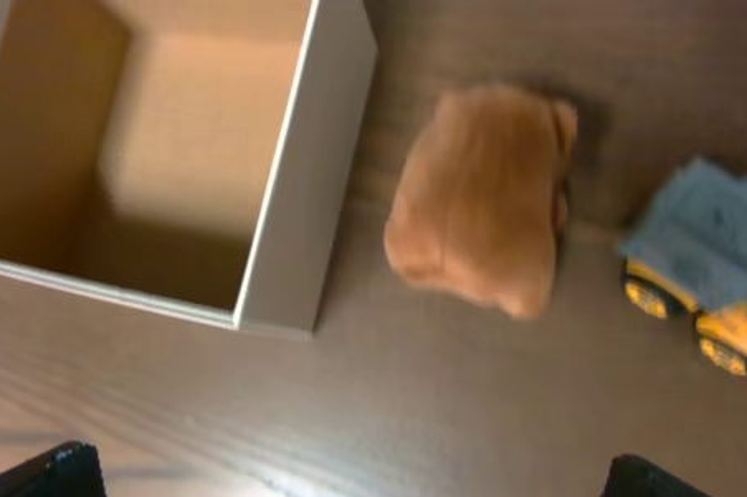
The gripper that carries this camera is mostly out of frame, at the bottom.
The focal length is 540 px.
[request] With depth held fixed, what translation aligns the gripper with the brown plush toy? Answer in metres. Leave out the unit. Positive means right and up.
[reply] 0.054, 0.004
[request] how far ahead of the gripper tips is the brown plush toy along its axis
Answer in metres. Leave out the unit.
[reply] 0.151
